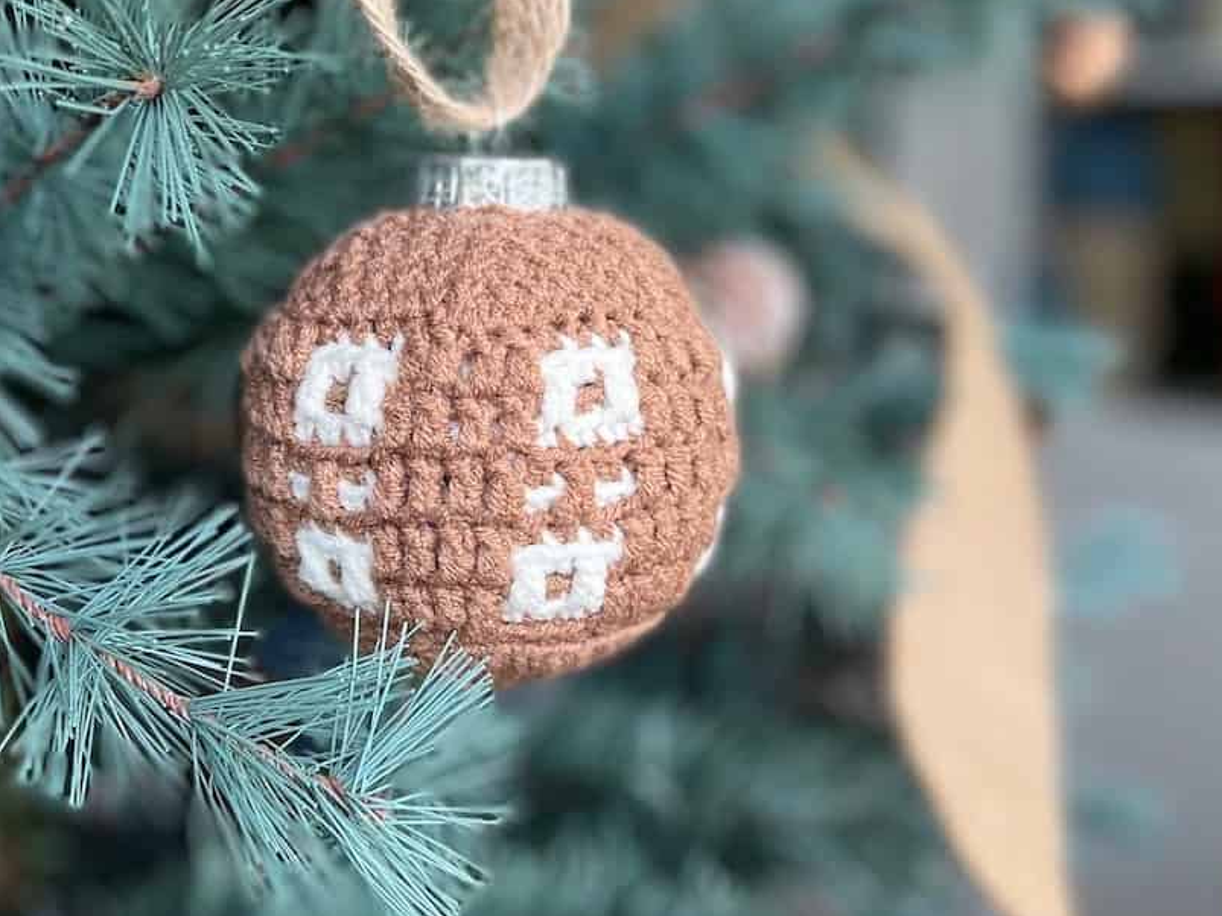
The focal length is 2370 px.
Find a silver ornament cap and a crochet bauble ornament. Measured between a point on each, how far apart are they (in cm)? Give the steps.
Silver ornament cap: at (492, 183), depth ≈ 39.4 cm
Crochet bauble ornament: at (490, 425), depth ≈ 36.8 cm
Gap in the image plane ≈ 3.9 cm
Depth gap = 39.4 - 36.8 = 2.6 cm
Total distance = √(gap in the image plane² + depth gap²) = √(3.9² + 2.6²) = 4.7 cm
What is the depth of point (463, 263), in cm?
37.6
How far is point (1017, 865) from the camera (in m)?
0.507
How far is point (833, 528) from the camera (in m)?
0.632
